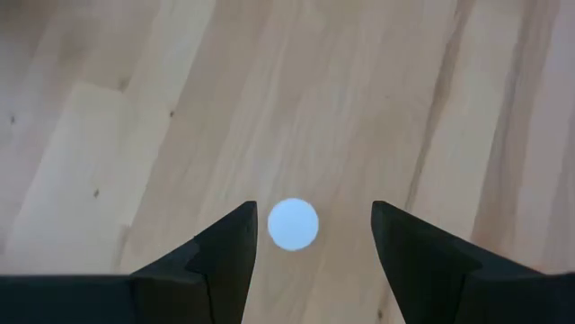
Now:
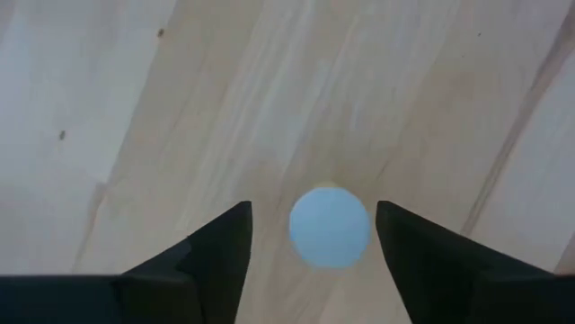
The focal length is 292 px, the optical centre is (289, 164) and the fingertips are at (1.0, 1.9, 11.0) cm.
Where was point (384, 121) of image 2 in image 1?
[332, 157]
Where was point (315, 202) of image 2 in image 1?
[287, 213]
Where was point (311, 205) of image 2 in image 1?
[284, 216]
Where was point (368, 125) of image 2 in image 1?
[322, 161]
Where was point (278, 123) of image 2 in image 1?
[257, 169]
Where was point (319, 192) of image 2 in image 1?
[286, 204]
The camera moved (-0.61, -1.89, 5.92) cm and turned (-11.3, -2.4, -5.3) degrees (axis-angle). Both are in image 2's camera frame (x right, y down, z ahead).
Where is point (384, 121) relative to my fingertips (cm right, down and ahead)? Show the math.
In image 1: (332, 157)
Lens distortion: small
Without the rotation = (332, 157) rotated by (11.3, 2.4, 5.3) degrees = (349, 103)
Shift in x = 349 − 384 = -35 px
Pixels from centre = 349 − 289 = 60 px
Depth = (focal length × move right − pixels from centre × move ahead) / shift = (292 × (-0.61) − 60 × 5.92) / (-35) = (-178.12 − 355.2) / (-35) = -533.32 / (-35) = 15.2 cm
Right of the camera = (x − centre x) × depth / focal length = (384 − 289) × 15.2 / 292 = 4.9 cm
Down from the camera = (y − centre y) × depth / focal length = (121 − 164) × 15.2 / 292 = -2.2 cm
Offset = (right, down, depth) − fingertips = (4.9, -2.2, 15.2) − (1.0, 1.9, 11.0) = (3.9, -4.1, 4.2) cm
Between the fingers? no
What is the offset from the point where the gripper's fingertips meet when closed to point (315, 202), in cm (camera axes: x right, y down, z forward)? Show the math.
In image 1: (287, 213)
Lens distortion: small
Without the rotation = (287, 213) rotated by (11.3, 2.4, 5.3) degrees = (297, 155)
Shift in y = 155 − 202 = -47 px
Pixels from centre = 155 − 164 = -9 px
Depth = (focal length × move down − pixels from centre × move ahead) / shift = (292 × (-1.89) − (-9) × 5.92) / (-47) = (-551.88 − (-53.28)) / (-47) = -498.6 / (-47) = 10.6 cm
Right of the camera = (x − centre x) × depth / focal length = (315 − 289) × 10.6 / 292 = 0.9 cm
Down from the camera = (y − centre y) × depth / focal length = (202 − 164) × 10.6 / 292 = 1.4 cm
Offset = (right, down, depth) − fingertips = (0.9, 1.4, 10.6) − (1.0, 1.9, 11.0) = (-0.1, -0.5, -0.4) cm
Between the fingers? yes
